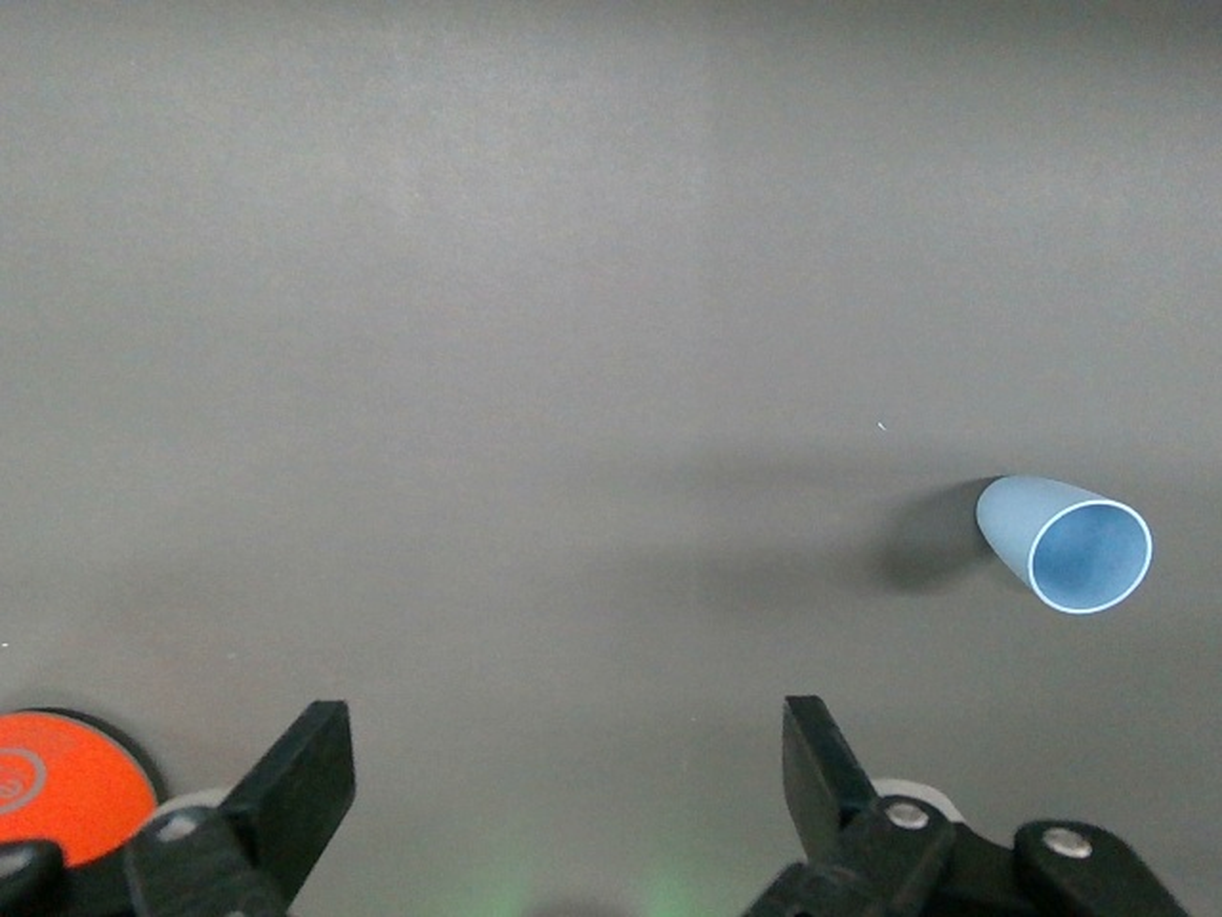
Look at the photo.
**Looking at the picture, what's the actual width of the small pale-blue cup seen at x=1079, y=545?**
Around 7.9 centimeters

